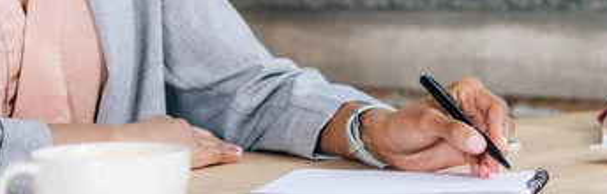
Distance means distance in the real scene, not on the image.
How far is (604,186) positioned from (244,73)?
60 cm

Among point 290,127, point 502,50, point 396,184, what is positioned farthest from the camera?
point 502,50

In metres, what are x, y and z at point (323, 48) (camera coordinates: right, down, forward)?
(0.04, -0.10, 2.65)

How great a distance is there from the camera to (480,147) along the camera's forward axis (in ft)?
3.77

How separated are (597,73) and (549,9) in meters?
0.14

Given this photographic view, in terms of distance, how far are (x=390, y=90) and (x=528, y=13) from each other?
0.34m

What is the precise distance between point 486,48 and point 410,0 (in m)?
0.18

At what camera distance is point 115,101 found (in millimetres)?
1568

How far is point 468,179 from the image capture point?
1136mm

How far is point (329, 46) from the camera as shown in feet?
8.65

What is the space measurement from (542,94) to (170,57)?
0.92 metres

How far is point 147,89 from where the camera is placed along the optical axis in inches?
64.1

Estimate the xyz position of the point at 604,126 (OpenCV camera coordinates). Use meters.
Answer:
(0.37, 0.04, 1.58)

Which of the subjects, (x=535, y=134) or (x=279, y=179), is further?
(x=535, y=134)

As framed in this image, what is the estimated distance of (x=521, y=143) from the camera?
1.50 m

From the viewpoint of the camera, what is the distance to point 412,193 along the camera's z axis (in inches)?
41.7

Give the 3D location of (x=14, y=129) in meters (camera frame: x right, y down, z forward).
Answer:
(-0.28, 0.03, 1.26)

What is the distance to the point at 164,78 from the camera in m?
1.69

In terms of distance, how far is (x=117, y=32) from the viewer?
1553 millimetres

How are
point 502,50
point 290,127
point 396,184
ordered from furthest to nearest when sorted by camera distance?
1. point 502,50
2. point 290,127
3. point 396,184

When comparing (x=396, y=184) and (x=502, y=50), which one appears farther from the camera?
(x=502, y=50)

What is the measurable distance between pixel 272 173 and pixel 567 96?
1136 mm

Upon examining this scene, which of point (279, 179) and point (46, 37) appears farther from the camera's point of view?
point (46, 37)
